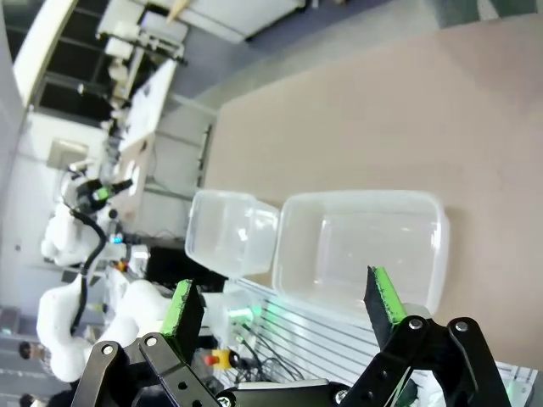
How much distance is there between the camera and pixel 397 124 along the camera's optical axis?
55.6 centimetres

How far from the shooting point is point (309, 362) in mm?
789

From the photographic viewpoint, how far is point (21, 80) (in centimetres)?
389.7

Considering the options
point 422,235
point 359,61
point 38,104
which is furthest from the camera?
point 38,104

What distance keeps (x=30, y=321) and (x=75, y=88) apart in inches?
188.87

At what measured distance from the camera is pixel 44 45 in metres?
4.011

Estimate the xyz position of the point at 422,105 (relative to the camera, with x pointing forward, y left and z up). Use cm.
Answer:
(51.5, -28.8, 20.0)

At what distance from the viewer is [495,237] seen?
38.4cm

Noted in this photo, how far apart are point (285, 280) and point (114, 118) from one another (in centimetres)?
612.2

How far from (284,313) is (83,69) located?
6279mm

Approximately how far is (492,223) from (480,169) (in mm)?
91

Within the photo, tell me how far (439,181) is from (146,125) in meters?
2.262

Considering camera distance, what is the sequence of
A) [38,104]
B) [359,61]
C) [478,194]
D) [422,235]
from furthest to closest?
1. [38,104]
2. [359,61]
3. [422,235]
4. [478,194]

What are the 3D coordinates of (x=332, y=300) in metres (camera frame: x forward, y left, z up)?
(0.611, -0.125, -0.187)

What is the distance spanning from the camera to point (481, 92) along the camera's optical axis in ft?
1.385

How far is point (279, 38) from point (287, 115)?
227.5 cm

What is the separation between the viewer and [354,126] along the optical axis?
64.0cm

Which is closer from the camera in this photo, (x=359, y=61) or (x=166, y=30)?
(x=359, y=61)

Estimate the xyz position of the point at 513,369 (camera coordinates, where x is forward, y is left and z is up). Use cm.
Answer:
(32.7, -38.2, -25.1)

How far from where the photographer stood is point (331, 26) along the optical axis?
211.1 cm

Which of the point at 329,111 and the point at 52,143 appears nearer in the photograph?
the point at 329,111

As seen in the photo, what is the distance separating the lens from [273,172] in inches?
32.67

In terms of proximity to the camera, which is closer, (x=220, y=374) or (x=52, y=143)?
(x=220, y=374)
